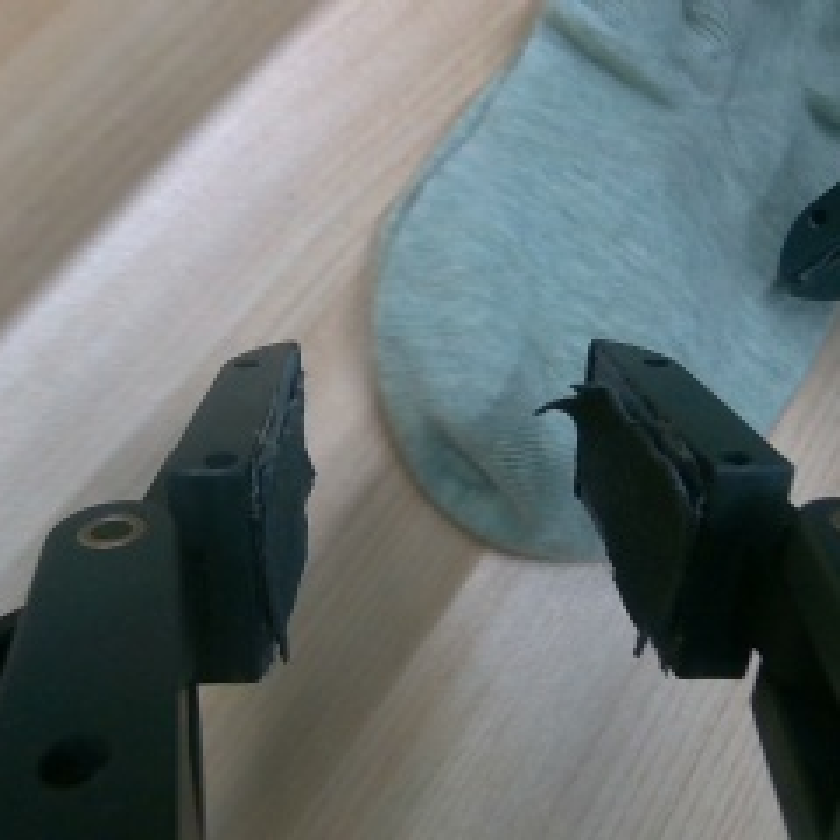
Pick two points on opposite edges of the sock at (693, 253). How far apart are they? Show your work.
Physical span ~ 7.8 cm
Edge pixels: (459, 130), (825, 322)
Span in pixels = sqrt((825 - 459)**2 + (322 - 130)**2) = 413 px
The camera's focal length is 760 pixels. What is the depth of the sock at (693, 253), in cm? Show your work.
Depth = focal length * physical span / span in pixels = 760 * 7.8 / 413 = 14.4 cm
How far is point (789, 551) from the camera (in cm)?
7.3
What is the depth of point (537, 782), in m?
0.12
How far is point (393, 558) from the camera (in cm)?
12.3
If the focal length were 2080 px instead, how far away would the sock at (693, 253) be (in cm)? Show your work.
Depth = focal length * physical span / span in pixels = 2080 * 7.8 / 413 = 39.3 cm
